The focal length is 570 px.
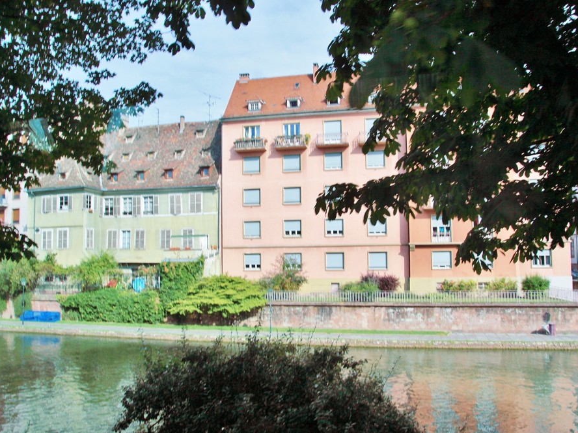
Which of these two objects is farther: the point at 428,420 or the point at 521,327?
the point at 521,327

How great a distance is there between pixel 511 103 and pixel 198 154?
107 feet

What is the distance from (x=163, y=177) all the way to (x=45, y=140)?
2911 centimetres

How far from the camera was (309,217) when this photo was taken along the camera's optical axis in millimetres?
34300

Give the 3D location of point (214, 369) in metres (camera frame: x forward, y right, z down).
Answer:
(6.58, -0.87, 1.78)

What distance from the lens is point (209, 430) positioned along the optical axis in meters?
5.95

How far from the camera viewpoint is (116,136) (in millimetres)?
41869

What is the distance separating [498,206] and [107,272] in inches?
1212

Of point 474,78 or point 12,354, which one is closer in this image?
point 474,78

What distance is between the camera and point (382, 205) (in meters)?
5.93

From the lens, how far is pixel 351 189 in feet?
20.1

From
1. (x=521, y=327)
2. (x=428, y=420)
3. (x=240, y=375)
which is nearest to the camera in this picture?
(x=240, y=375)

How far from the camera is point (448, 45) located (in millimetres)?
2410

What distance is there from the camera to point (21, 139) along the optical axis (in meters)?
10.5

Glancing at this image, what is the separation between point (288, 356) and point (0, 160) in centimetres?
533

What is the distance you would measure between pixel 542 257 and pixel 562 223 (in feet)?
94.0

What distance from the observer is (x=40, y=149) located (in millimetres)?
9447

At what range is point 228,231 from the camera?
35609 mm

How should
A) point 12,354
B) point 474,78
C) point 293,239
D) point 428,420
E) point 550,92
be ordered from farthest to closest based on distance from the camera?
point 293,239 → point 12,354 → point 428,420 → point 550,92 → point 474,78

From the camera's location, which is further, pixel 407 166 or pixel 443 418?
pixel 443 418

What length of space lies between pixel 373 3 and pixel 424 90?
2861 mm

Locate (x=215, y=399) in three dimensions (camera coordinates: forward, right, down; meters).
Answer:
(6.10, -0.80, 1.97)

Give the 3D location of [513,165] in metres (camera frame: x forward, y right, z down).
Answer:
(6.25, 2.50, -0.57)
